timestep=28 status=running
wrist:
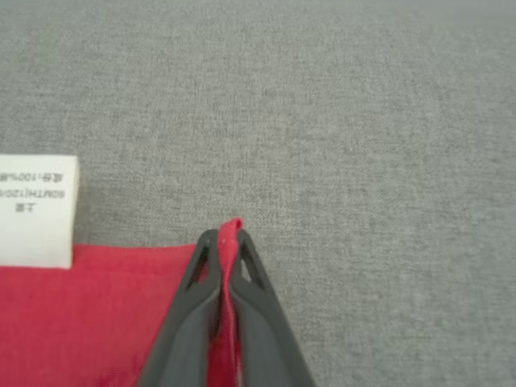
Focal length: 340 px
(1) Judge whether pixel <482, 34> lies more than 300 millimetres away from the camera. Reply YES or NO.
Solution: NO
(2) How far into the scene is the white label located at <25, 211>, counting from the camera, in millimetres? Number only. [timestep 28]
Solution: 94
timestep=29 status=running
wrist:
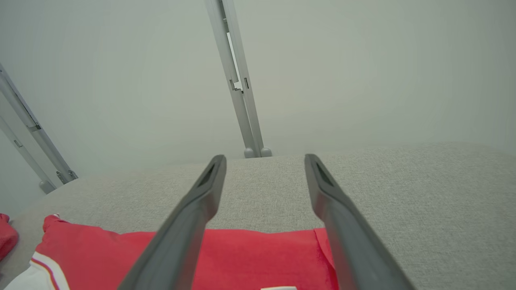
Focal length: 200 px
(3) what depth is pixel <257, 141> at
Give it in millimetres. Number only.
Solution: 756
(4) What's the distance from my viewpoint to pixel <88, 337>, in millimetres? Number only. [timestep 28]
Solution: 94
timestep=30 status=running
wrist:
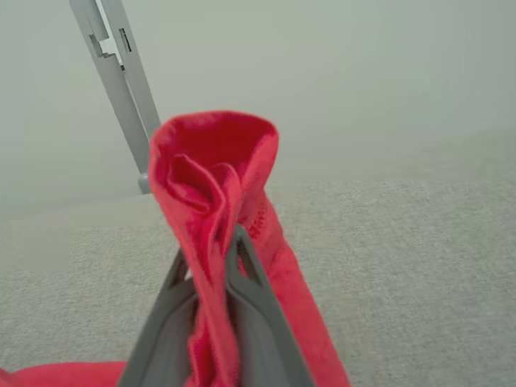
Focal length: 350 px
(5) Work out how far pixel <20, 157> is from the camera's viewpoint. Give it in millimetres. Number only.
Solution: 638
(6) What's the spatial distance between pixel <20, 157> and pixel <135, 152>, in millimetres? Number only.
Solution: 236
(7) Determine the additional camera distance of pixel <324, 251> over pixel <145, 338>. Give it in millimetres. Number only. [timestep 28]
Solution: 28
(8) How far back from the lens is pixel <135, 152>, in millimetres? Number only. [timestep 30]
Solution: 663
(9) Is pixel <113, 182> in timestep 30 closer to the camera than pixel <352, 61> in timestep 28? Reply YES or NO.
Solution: NO
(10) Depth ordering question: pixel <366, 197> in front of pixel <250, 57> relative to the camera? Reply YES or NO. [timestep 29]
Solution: YES
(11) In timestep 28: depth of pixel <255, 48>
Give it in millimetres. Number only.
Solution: 172
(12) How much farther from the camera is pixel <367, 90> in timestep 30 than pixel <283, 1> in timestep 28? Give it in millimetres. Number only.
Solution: 435
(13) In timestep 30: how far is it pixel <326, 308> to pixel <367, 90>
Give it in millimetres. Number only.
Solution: 502
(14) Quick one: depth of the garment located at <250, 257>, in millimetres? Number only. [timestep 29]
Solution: 221
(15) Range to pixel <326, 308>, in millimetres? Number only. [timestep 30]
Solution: 221
